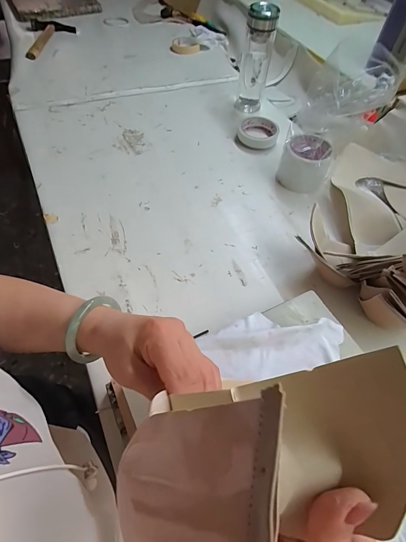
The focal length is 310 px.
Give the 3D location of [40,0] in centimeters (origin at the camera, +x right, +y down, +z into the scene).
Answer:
(-57.9, -95.9, 109.7)

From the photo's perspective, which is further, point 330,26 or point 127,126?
point 330,26

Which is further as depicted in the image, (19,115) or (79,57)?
(79,57)

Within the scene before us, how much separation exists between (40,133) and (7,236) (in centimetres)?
91.7

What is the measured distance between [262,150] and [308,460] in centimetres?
66.2

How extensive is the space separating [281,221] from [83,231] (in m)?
0.357

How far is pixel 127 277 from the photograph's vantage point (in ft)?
1.597

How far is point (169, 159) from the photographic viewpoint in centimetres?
66.9

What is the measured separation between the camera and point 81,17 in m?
1.097

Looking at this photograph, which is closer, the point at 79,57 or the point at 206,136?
the point at 206,136

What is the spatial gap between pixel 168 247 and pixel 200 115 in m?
0.441

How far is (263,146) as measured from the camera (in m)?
0.701

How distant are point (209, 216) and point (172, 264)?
128 millimetres

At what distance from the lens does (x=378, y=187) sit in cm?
62.9

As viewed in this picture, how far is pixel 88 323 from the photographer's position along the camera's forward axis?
11.19 inches

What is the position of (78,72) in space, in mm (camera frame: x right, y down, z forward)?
(-336, -537, 835)

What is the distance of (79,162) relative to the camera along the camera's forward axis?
64.9 cm

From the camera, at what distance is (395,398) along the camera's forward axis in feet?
0.469

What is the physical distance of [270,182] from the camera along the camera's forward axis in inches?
24.86

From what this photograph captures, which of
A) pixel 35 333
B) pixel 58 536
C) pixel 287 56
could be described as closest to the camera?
pixel 58 536

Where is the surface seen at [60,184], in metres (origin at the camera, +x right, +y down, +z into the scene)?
(-0.280, -0.170, 0.607)

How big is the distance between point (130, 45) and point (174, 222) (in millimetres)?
756

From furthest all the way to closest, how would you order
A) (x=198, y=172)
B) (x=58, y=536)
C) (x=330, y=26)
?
(x=330, y=26)
(x=198, y=172)
(x=58, y=536)
